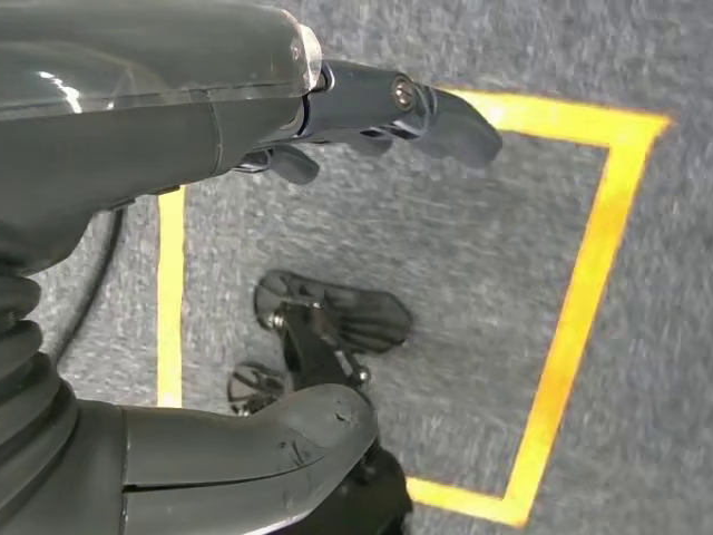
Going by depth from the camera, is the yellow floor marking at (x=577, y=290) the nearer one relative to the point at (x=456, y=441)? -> Yes.
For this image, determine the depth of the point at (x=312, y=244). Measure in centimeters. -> ~31 centimeters.
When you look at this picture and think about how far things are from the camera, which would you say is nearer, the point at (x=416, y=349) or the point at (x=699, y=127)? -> The point at (x=699, y=127).
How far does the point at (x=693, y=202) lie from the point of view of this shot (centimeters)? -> ~25 centimeters.
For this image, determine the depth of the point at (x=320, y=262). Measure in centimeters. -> ~31 centimeters.
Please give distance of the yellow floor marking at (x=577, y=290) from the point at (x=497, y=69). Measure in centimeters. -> ~13 centimeters.
